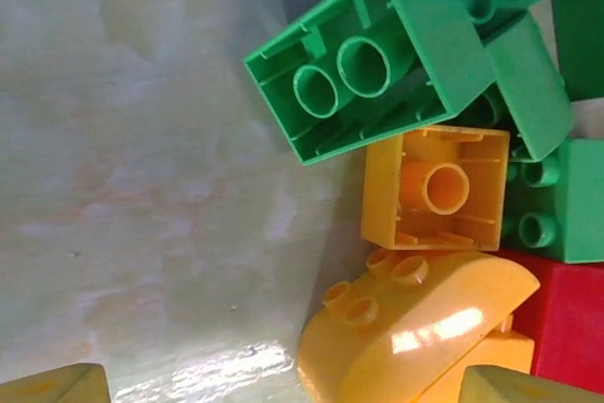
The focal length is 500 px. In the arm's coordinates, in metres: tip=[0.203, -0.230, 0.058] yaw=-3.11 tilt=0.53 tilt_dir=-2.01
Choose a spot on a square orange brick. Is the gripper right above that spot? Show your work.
Square orange brick: pixel (435, 186)
Going straight down, the gripper lands at: (244, 303)
Error right in the image: about 0.048 m
Error up in the image: about 0.032 m
Image right, in the arm's axes = (cos(yaw), sin(yaw)) = (cos(-3.11), sin(-3.11)) = (-1.000, -0.032)
Image up, in the arm's axes = (-sin(yaw), cos(yaw)) = (0.032, -1.000)
Move = error right * image right + error up * image up = 0.048 * (-1.000, -0.032) + 0.032 * (0.032, -1.000) = (-0.047, -0.034) m
New position = tip + move = (0.203, -0.230) + (-0.047, -0.034) = (0.156, -0.264) m
Distance to move = sqrt((-0.047)^2 + (-0.034)^2) = 0.058 m
Lined up (within 0.02 m)? 0.058 >= 0.02, so no
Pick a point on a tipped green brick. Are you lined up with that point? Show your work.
Tipped green brick: pixel (372, 48)
Going straight down, the gripper lands at: (244, 303)
Error right in the image: about 0.021 m
Error up in the image: about 0.062 m
Image right, in the arm's axes = (cos(yaw), sin(yaw)) = (cos(-3.11), sin(-3.11)) = (-1.000, -0.032)
Image up, in the arm's axes = (-sin(yaw), cos(yaw)) = (0.032, -1.000)
Move = error right * image right + error up * image up = 0.021 * (-1.000, -0.032) + 0.062 * (0.032, -1.000) = (-0.019, -0.063) m
New position = tip + move = (0.203, -0.230) + (-0.019, -0.063) = (0.184, -0.293) m
Distance to move = sqrt((-0.019)^2 + (-0.063)^2) = 0.066 m
Lined up (within 0.02 m)? 0.066 >= 0.02, so no
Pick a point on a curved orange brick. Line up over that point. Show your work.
Curved orange brick: pixel (409, 337)
Going straight down, the gripper lands at: (244, 303)
Error right in the image: about 0.034 m
Error up in the image: about -0.002 m
Image right, in the arm's axes = (cos(yaw), sin(yaw)) = (cos(-3.11), sin(-3.11)) = (-1.000, -0.032)
Image up, in the arm's axes = (-sin(yaw), cos(yaw)) = (0.032, -1.000)
Move = error right * image right + error up * image up = 0.034 * (-1.000, -0.032) + (-0.002) * (0.032, -1.000) = (-0.034, 0.001) m
New position = tip + move = (0.203, -0.230) + (-0.034, 0.001) = (0.169, -0.229) m
Distance to move = sqrt((-0.034)^2 + 0.001^2) = 0.034 m
Lined up before moving (within 0.02 m)? 0.034 >= 0.02, so no
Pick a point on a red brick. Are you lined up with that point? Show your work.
Red brick: pixel (592, 324)
Going straight down, the gripper lands at: (244, 303)
Error right in the image: about 0.087 m
Error up in the image: about -0.003 m
Image right, in the arm's axes = (cos(yaw), sin(yaw)) = (cos(-3.11), sin(-3.11)) = (-1.000, -0.032)
Image up, in the arm's axes = (-sin(yaw), cos(yaw)) = (0.032, -1.000)
Move = error right * image right + error up * image up = 0.087 * (-1.000, -0.032) + (-0.003) * (0.032, -1.000) = (-0.087, 0.000) m
New position = tip + move = (0.203, -0.230) + (-0.087, 0.000) = (0.116, -0.230) m
Distance to move = sqrt((-0.087)^2 + 0.000^2) = 0.087 m
Lined up (within 0.02 m)? 0.087 >= 0.02, so no
